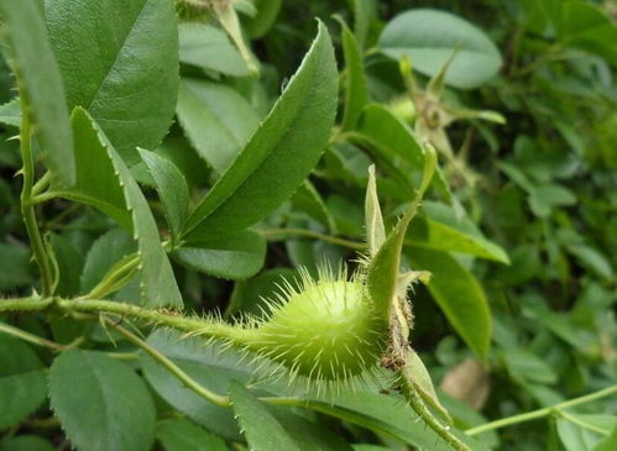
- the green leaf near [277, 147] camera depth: 239 millimeters
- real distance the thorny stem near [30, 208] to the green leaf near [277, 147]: 49 millimeters
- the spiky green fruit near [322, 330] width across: 18 millimeters
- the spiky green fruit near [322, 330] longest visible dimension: 26 millimeters
